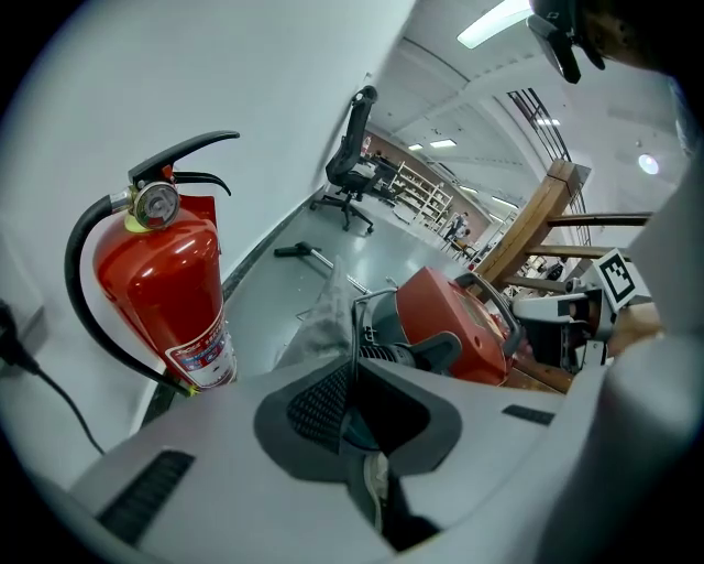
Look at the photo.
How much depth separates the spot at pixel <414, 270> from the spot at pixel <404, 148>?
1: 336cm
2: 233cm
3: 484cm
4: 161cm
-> 1
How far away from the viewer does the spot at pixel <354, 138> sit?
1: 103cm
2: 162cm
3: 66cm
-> 1
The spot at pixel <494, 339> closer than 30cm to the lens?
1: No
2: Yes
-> 2
